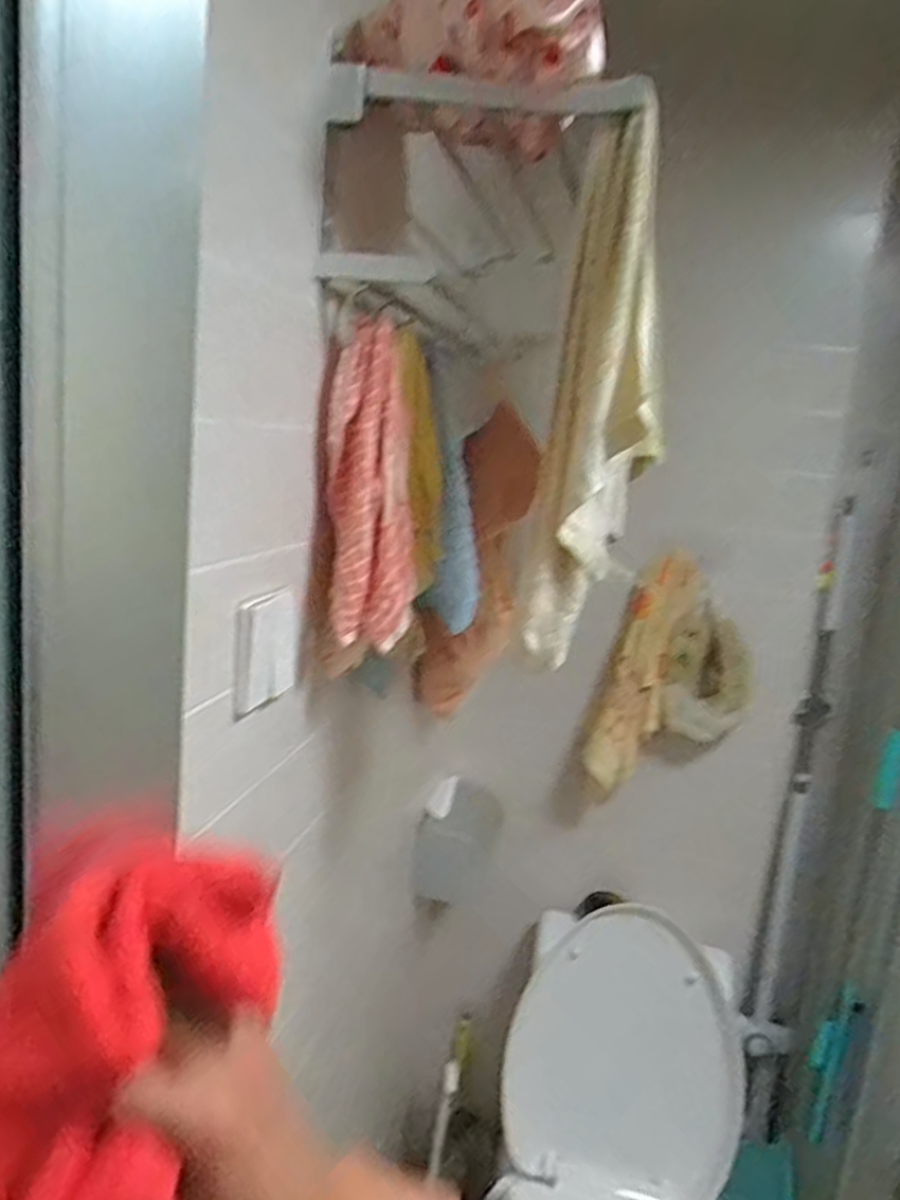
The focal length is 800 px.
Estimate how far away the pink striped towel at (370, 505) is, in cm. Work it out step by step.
Opposite edges: (368, 319), (372, 650)
True size ≈ 30.1 cm
Apparent size = √((372 - 368)² + (650 - 319)²) = 331 px
Distance = focal length · true size / apparent size = 800 · 30.1 / 331 = 72.7 cm
